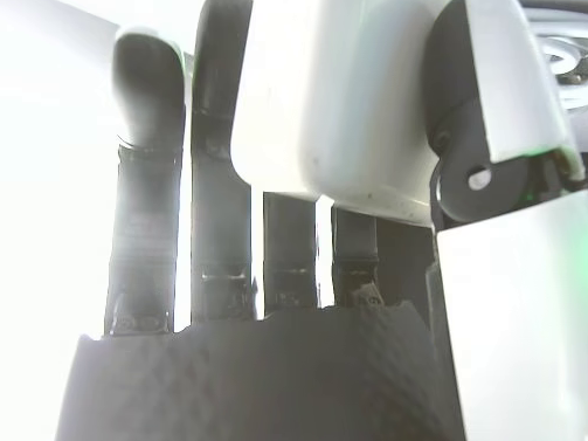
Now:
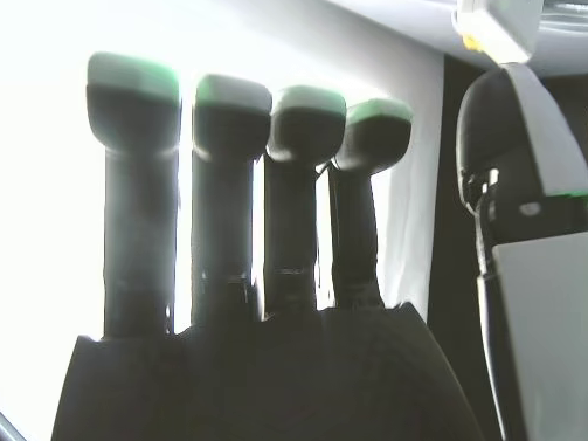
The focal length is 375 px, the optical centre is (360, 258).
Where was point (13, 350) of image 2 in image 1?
out of view
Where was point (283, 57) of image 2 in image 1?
[51, 120]
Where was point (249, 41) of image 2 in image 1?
out of view
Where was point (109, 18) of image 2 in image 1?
out of view
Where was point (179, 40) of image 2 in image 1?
out of view
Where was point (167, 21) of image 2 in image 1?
out of view
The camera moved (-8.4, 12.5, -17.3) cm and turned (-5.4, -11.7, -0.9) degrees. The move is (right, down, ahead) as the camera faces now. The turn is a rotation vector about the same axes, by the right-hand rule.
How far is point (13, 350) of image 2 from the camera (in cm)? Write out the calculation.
Same point in image 1: out of view, so can't triangulate
Depth by eye ≈ 36.9 cm
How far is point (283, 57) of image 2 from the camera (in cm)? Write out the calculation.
Same point in image 1: (51, 120)
Lens distortion: too large to triangulate
Depth by eye ≈ 49.5 cm
